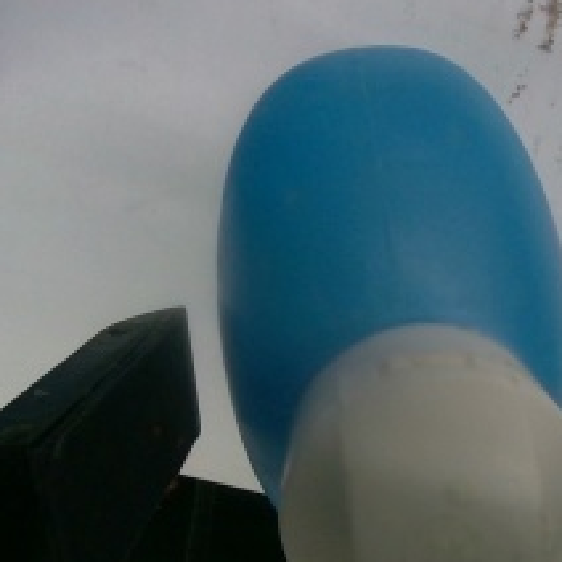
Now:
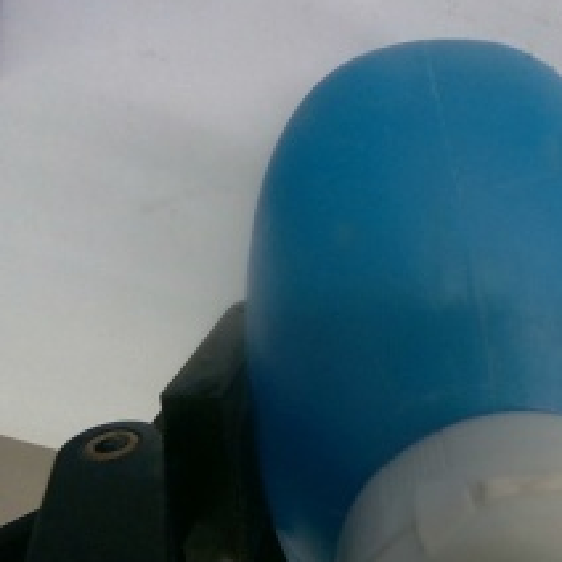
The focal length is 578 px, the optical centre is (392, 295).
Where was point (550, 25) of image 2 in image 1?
[499, 33]
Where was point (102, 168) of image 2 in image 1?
[85, 171]
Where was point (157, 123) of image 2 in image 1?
[137, 128]
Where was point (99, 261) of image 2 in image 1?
[84, 258]
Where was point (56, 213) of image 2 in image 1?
[43, 214]
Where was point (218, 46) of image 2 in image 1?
[192, 56]
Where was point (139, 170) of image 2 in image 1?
[120, 173]
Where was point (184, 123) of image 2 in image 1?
[162, 128]
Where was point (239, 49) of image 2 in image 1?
[212, 58]
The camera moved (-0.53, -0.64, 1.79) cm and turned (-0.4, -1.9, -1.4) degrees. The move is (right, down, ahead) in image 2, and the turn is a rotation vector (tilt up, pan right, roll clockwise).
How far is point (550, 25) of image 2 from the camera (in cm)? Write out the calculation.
Match in image 1: (499, 33)
Lens distortion: small
Without the rotation = (499, 33) rotated by (0.4, 1.9, 1.4) degrees = (526, 29)
Parallax in x = 526 − 550 = -24 px
Pixels from centre = 526 − 392 = 134 px
Depth = (focal length × move right − pixels from centre × move ahead) ÷ parallax = (578 × (-0.53) − 134 × 1.79) ÷ (-24) = (-306.34 − 239.86) ÷ (-24) = -546.2 ÷ (-24) = 22.8 cm
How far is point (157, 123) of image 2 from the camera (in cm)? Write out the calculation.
Match in image 1: (137, 128)
Lens distortion: small
Without the rotation = (137, 128) rotated by (0.4, 1.9, 1.4) degrees = (163, 120)
Parallax in x = 163 − 157 = 6 px, too small to triangulate
Depth ≈ 20.5 cm
